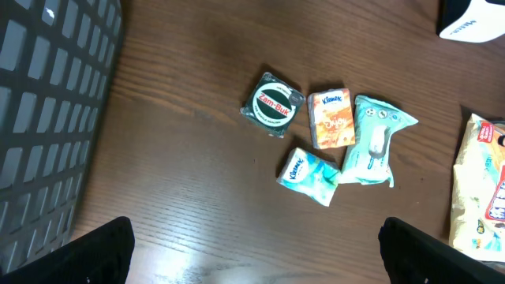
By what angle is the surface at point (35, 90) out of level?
approximately 82°

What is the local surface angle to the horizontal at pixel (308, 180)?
approximately 6°

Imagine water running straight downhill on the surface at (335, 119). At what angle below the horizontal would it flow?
approximately 4°

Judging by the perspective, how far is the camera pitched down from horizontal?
approximately 82°

